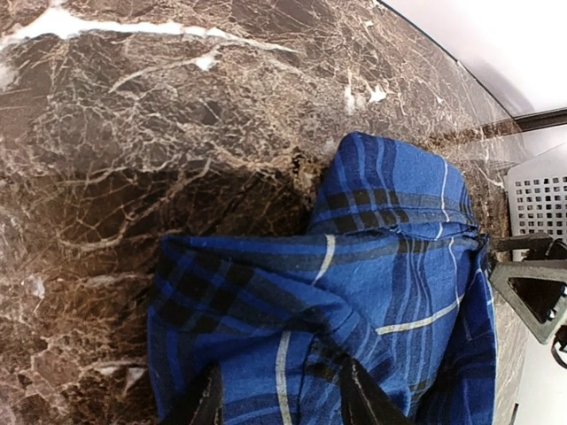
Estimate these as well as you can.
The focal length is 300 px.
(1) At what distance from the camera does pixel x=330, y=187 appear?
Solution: Looks like 11.0 centimetres.
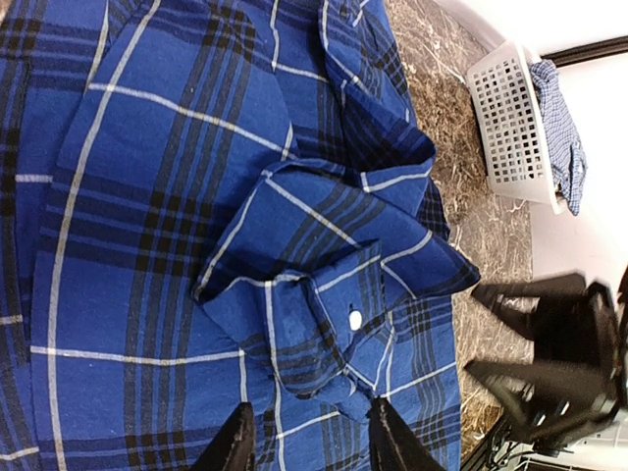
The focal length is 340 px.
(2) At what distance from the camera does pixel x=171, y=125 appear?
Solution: Looks like 14.9 centimetres.
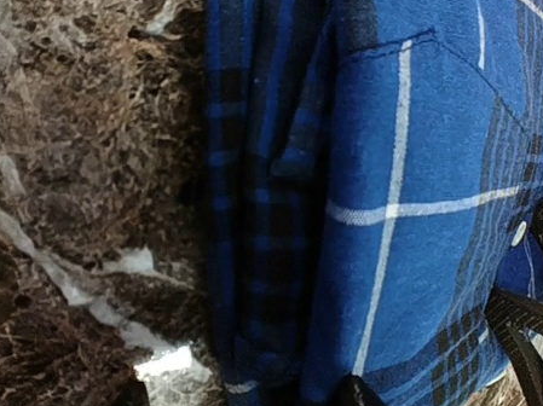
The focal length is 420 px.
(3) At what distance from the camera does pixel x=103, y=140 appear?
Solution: Looks like 8.1 centimetres.
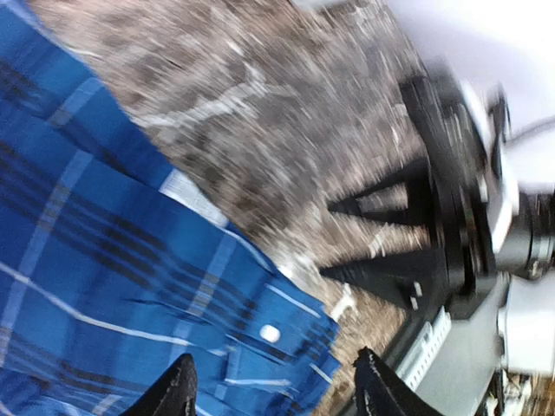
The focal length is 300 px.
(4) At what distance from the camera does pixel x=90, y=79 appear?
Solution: Looks like 17.8 centimetres.
